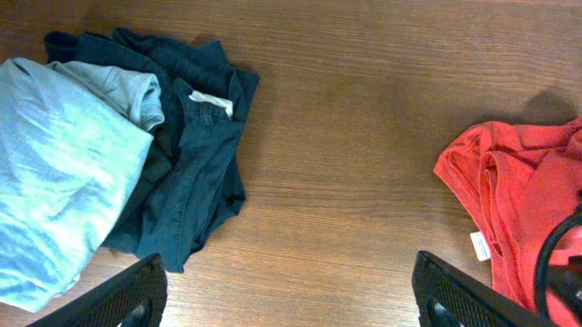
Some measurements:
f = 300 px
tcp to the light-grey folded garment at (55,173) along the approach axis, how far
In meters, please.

0.17 m

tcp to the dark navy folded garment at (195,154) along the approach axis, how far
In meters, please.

0.21 m

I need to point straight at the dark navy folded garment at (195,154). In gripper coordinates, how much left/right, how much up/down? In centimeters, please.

10 cm to the left, then 5 cm down

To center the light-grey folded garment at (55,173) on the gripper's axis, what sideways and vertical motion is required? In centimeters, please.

22 cm to the left, then 6 cm down

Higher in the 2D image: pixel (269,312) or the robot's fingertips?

the robot's fingertips

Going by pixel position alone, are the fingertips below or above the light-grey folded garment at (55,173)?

below

